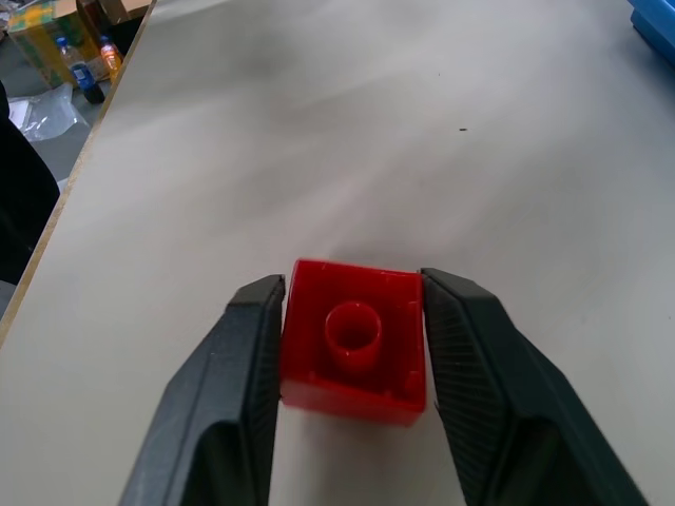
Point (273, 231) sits 5.8 inches from the camera.
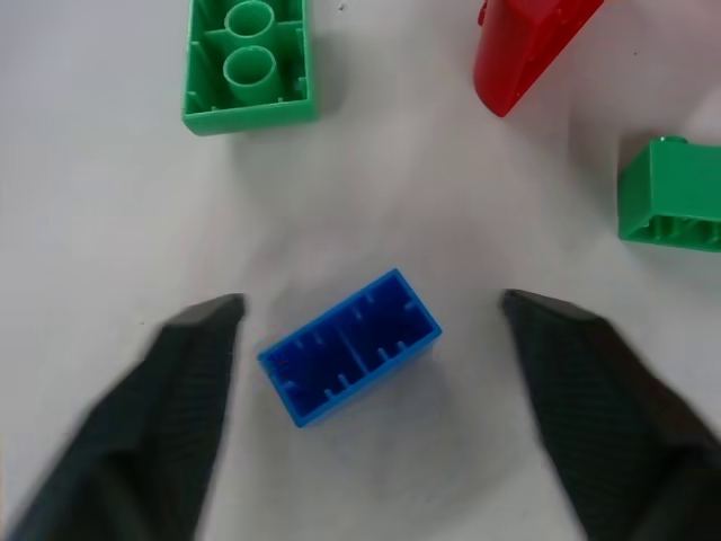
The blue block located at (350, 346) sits 3.8 inches from the camera.
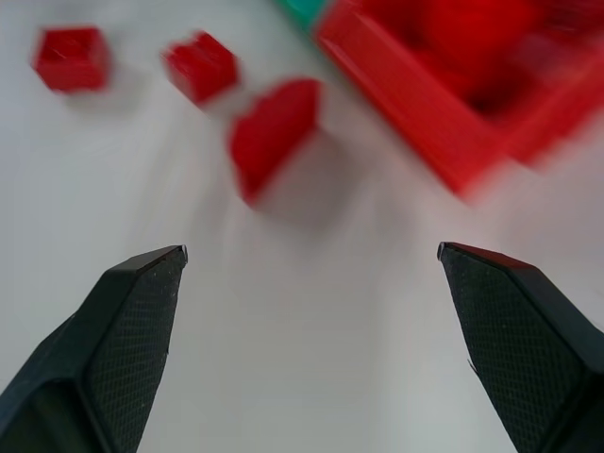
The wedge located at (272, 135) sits 6.7 inches from the camera.
